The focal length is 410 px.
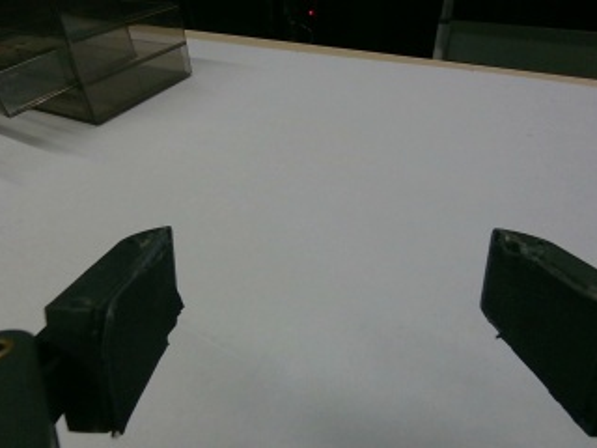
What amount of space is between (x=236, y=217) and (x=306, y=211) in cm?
4.3

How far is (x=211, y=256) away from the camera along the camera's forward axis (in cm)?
21.8

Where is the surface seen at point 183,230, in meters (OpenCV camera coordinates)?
(-0.067, 0.004, 0.235)

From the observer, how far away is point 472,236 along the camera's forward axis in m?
0.223

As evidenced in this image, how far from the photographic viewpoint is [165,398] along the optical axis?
0.515ft

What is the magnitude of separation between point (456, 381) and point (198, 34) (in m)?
0.562

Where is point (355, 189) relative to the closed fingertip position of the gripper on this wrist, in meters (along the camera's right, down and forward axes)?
(0.029, -0.028, 0.148)

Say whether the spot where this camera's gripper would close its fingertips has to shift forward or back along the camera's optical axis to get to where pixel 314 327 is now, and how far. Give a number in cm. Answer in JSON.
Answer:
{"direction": "forward", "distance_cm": 6.8}

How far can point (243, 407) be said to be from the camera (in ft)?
0.502

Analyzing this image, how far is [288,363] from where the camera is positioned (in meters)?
0.167

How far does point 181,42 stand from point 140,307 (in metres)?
0.394

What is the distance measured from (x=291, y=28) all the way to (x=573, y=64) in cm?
102.7

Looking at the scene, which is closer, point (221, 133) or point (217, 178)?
point (217, 178)

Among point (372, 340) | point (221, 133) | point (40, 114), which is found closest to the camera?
point (372, 340)

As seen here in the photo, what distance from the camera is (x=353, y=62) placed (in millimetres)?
448

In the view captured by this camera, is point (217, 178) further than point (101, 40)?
No

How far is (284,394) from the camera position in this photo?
156 millimetres

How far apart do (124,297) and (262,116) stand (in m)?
0.302

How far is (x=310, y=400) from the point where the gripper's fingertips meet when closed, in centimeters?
7.4

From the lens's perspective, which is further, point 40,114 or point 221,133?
point 40,114

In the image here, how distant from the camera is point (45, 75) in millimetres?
322

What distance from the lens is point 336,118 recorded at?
34.1 centimetres

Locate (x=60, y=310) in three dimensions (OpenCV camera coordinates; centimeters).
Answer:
(-3.7, 1.3, 6.2)

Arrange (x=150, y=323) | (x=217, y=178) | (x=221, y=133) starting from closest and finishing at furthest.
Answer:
(x=150, y=323) < (x=217, y=178) < (x=221, y=133)

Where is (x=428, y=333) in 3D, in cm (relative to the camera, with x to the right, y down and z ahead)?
(5.6, 4.7, 17.6)

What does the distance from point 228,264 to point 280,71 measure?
287 millimetres

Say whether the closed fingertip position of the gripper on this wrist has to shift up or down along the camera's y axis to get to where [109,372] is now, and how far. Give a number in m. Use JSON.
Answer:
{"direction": "down", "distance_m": 0.017}
